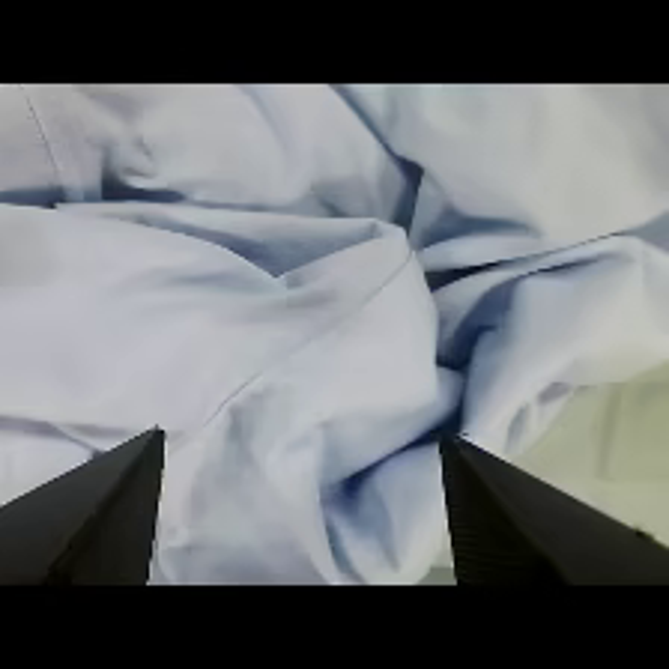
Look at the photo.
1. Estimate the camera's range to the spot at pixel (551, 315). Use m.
0.26 meters
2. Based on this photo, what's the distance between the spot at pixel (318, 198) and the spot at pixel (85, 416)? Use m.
0.11 meters
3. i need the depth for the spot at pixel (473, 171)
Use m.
0.25 meters
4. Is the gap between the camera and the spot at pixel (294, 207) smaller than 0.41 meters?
yes
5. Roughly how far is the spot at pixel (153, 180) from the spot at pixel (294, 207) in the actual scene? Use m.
0.05 meters
